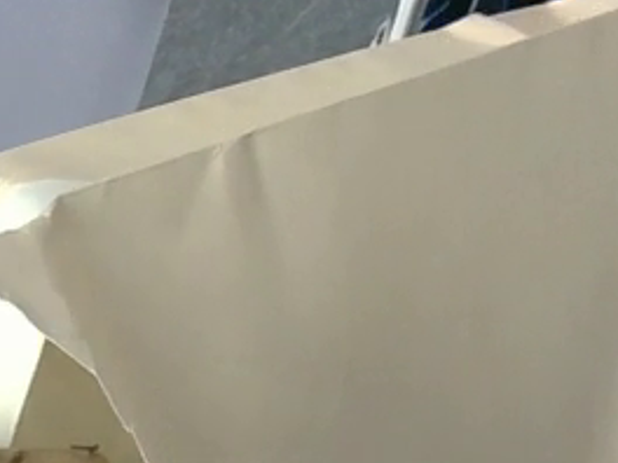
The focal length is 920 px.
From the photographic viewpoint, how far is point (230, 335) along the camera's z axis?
15.9 centimetres

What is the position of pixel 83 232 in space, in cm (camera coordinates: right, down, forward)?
(-3.7, 0.0, 14.6)

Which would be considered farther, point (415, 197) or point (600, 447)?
point (600, 447)

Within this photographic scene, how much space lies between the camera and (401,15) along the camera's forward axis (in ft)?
2.259

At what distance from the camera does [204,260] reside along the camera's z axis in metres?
0.158

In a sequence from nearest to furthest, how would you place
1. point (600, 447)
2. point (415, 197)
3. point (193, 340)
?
point (193, 340) → point (415, 197) → point (600, 447)

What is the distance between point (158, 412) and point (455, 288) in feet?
0.232

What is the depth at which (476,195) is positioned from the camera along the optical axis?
19.7 cm

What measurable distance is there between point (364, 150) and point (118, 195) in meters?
0.054

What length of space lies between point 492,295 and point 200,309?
2.73 inches

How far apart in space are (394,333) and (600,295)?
60mm

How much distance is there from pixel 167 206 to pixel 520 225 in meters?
0.083

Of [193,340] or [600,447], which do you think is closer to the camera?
[193,340]

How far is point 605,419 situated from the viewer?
217 mm

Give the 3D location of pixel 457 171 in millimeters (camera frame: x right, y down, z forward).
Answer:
(30, -11, 195)

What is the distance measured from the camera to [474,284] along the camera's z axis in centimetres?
19.4

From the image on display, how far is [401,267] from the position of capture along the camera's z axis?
0.183 metres

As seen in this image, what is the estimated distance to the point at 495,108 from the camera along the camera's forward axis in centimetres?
20.4

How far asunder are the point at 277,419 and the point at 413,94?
0.073 metres

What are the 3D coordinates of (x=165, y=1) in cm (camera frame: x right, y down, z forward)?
(-14.9, -23.4, 96.6)

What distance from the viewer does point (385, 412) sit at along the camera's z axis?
179 millimetres

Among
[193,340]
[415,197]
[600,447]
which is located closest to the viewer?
[193,340]
